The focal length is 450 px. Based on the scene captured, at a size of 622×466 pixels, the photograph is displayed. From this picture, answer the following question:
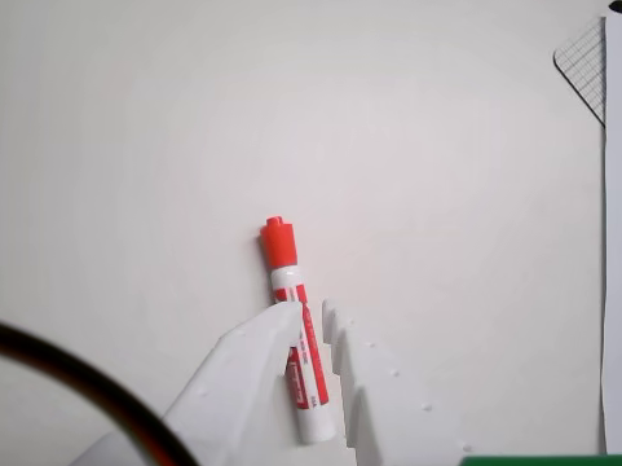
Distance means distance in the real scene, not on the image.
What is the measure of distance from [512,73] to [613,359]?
0.205 meters

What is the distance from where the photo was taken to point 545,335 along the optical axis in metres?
0.294

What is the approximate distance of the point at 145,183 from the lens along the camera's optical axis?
0.866 ft

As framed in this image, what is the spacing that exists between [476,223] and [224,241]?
0.538ft

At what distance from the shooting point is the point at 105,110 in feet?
0.879

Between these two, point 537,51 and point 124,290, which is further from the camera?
point 537,51

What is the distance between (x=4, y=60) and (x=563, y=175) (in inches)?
14.30

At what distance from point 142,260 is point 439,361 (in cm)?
18.8

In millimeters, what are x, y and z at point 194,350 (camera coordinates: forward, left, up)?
(252, 67, -67)

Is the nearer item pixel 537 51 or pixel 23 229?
pixel 23 229

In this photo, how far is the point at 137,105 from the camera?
27.2 centimetres

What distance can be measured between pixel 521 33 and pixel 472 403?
0.850ft

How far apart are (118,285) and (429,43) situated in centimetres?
25.8

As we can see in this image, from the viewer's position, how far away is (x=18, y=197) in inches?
9.82

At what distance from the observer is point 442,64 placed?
31.7cm

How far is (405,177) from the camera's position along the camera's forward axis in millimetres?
296

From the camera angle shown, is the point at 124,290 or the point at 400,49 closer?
the point at 124,290

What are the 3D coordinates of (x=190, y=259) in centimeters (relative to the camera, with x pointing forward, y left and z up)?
(26.1, 7.1, -1.6)

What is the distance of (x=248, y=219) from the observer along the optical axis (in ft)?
0.891

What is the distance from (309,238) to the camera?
0.907 ft

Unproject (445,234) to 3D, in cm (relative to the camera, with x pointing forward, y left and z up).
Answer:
(29.3, -8.7, -0.1)
